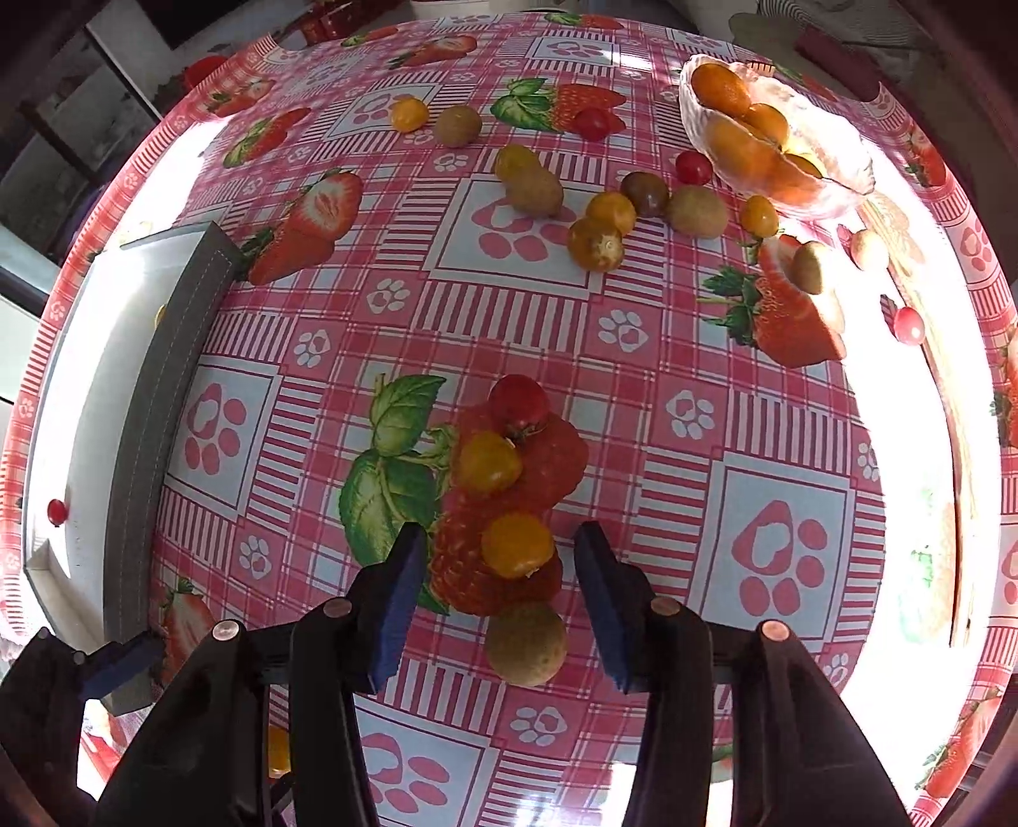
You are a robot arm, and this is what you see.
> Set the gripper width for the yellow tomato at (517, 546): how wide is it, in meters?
0.022 m.
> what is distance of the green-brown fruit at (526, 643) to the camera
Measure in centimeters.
10.1 cm.
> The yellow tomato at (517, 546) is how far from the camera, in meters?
0.111 m.
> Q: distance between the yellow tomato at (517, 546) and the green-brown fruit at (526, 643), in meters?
0.029 m.
